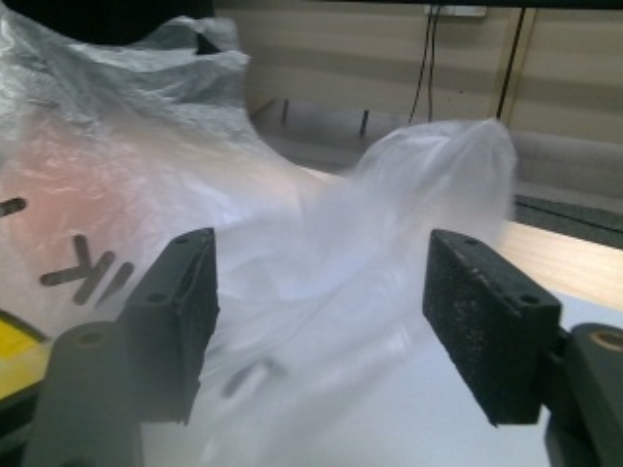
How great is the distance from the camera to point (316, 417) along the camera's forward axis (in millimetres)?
274

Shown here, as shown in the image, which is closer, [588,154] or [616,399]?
[616,399]

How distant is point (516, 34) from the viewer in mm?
1257

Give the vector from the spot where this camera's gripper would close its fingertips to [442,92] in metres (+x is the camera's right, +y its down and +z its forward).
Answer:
(0.432, -0.475, 1.317)

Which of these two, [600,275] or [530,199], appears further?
[530,199]

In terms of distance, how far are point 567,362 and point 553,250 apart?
0.398 metres

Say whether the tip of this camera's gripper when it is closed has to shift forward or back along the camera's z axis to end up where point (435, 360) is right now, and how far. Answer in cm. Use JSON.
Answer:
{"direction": "forward", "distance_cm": 19.1}

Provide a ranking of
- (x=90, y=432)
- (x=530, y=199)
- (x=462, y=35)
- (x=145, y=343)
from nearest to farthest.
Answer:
(x=90, y=432), (x=145, y=343), (x=462, y=35), (x=530, y=199)

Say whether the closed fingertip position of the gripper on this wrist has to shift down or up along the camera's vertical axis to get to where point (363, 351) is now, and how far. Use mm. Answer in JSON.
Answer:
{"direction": "down", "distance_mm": 76}

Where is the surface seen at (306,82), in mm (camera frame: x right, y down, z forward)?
(-20, -580, 1626)

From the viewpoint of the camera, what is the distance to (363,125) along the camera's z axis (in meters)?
2.044

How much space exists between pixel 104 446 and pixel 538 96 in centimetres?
153.9

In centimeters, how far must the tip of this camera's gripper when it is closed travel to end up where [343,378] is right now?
19.9

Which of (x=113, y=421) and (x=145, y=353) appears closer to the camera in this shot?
(x=113, y=421)

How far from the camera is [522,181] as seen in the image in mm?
1589

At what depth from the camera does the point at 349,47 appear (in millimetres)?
1466

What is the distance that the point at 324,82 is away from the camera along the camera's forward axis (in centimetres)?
159.3

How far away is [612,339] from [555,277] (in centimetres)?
36.5

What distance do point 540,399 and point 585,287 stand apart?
0.364 meters

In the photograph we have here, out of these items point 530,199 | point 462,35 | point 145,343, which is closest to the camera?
point 145,343

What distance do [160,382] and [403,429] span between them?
0.240 meters

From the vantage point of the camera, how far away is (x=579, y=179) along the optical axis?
157.1 centimetres

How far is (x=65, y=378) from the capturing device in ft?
0.179

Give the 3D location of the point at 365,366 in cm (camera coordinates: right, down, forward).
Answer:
(3.7, 9.2, 29.5)

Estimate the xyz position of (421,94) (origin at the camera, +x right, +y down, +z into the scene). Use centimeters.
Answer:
(37.1, -47.3, 145.9)

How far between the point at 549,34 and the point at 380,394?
131.1cm

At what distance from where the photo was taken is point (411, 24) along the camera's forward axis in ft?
4.357
